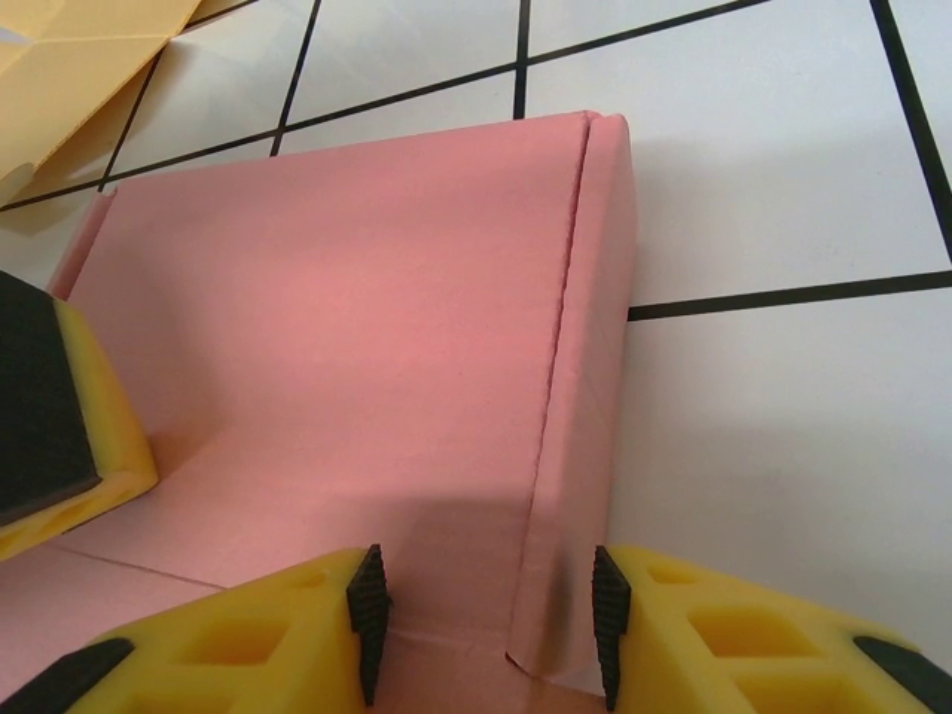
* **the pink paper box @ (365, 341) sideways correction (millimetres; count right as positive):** -25
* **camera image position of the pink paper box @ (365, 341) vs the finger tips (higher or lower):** higher
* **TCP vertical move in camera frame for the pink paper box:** up
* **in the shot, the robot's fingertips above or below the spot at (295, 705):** above
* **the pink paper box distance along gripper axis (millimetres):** 42
